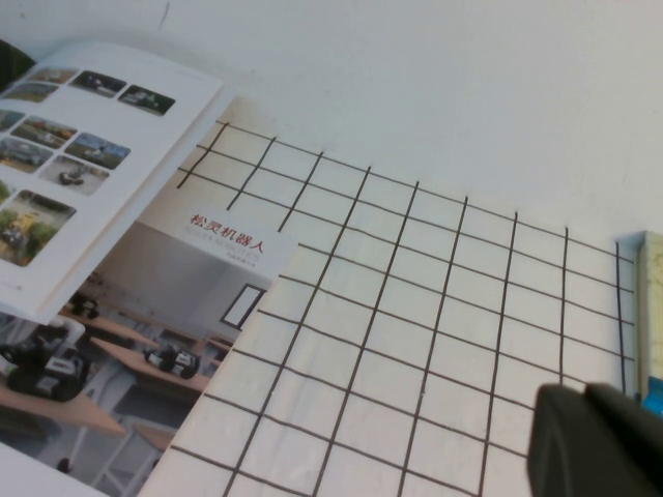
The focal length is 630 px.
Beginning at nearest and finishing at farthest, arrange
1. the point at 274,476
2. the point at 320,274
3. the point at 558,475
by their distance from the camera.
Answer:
1. the point at 558,475
2. the point at 274,476
3. the point at 320,274

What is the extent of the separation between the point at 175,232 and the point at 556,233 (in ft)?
1.12

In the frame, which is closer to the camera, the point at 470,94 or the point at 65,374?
the point at 65,374

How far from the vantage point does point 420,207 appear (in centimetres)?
57.0

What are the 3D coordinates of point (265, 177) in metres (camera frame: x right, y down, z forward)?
(-0.056, -0.075, 0.556)

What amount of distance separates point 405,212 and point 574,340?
0.575ft

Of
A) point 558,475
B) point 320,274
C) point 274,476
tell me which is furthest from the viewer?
point 320,274

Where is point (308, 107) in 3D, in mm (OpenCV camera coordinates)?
(-19, -141, 572)

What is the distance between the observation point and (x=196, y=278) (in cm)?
46.4

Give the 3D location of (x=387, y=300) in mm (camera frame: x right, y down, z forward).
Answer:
(46, 30, 488)

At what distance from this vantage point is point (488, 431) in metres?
0.43

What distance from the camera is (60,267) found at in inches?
15.74

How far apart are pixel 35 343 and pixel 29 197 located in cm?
10.2

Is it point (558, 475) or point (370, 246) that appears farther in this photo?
point (370, 246)

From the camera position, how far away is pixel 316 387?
1.389 ft

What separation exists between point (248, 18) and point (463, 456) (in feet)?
1.25

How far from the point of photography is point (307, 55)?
1.762 ft

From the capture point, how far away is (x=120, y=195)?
44.4 centimetres

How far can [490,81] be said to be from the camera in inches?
20.17

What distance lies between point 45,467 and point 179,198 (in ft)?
0.77

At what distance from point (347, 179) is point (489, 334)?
0.19 metres

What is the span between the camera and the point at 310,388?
42.2 cm
